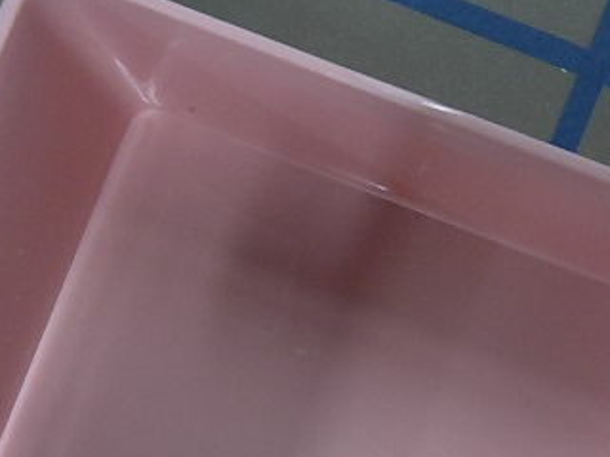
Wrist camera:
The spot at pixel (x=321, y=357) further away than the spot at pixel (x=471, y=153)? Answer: Yep
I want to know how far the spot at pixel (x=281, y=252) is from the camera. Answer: 315mm
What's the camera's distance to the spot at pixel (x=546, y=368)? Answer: 308mm
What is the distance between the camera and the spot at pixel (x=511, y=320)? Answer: 310mm
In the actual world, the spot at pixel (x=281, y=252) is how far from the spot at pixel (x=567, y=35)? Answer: 131mm
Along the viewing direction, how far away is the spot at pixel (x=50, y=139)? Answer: 265mm
